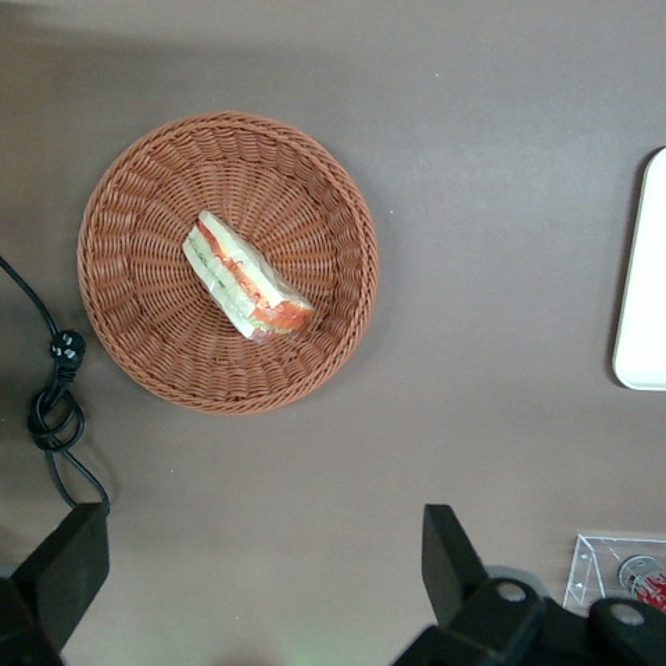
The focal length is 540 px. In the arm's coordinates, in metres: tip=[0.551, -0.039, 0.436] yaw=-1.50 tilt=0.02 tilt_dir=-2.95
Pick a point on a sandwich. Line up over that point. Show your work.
Sandwich: at (246, 278)
Where the gripper would land: (293, 324)
Error right in the image ≈ -0.040 m
Error up in the image ≈ 0.048 m
Image right, in the arm's axes = (cos(yaw), sin(yaw)) = (cos(-1.50), sin(-1.50)) = (0.071, -0.997)
Image up, in the arm's axes = (-sin(yaw), cos(yaw)) = (0.997, 0.071)
Move = error right · image right + error up · image up = -0.040 · (0.071, -0.997) + 0.048 · (0.997, 0.071) = (0.045, 0.043) m
Goal = tip + move = (0.551, -0.039) + (0.045, 0.043) = (0.596, 0.004) m
Length of the move = √(0.045² + 0.043²) = 0.062 m
Lined up already (within 0.02 m)? 0.062 ≥ 0.02, so no
